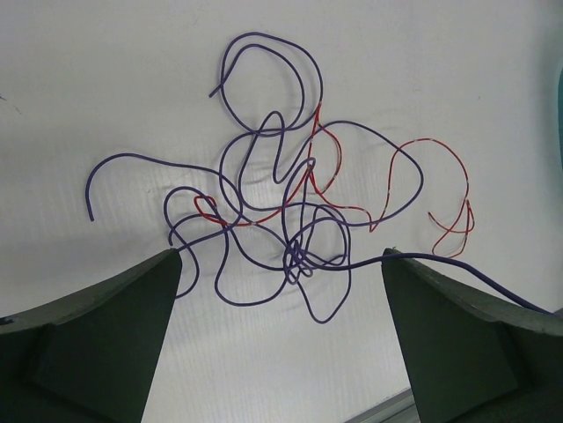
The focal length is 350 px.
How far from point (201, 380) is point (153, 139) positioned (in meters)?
0.162

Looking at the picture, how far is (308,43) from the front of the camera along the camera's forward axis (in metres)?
0.256

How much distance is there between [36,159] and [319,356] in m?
0.234

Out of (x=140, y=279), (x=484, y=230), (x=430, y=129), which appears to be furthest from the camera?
(x=484, y=230)

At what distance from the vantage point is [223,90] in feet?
0.748

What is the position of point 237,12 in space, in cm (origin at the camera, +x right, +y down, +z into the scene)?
(-3.1, -13.8, 23.2)

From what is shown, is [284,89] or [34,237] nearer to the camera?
[34,237]

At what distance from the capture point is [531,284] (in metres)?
0.397

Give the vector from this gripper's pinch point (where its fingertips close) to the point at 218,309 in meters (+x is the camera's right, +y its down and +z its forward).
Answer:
(-0.043, 0.046, 0.086)

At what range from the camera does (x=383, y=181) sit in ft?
0.960

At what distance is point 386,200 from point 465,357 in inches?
8.78

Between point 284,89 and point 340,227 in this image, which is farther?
point 340,227

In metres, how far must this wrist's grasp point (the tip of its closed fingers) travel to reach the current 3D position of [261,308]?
0.112

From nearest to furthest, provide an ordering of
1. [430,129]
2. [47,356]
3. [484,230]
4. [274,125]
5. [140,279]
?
1. [47,356]
2. [140,279]
3. [274,125]
4. [430,129]
5. [484,230]

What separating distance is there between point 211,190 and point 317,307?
122 millimetres

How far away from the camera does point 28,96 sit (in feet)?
0.605

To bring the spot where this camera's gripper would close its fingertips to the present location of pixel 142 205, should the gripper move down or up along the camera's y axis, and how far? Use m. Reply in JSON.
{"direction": "up", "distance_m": 0.024}

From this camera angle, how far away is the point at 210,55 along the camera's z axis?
0.225m

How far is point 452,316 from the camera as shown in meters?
0.088

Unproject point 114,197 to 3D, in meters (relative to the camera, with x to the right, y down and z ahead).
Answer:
(-0.101, -0.011, 0.205)

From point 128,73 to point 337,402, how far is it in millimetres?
286

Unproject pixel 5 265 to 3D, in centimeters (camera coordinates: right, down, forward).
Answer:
(-15.0, 2.6, 18.4)

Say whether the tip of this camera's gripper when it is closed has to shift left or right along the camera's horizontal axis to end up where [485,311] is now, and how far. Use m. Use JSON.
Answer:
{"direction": "right", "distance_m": 0.049}

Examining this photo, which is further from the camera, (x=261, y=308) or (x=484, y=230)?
(x=484, y=230)

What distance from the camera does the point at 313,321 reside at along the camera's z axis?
0.884 feet

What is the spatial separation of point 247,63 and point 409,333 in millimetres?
199

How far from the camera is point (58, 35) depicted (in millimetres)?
189
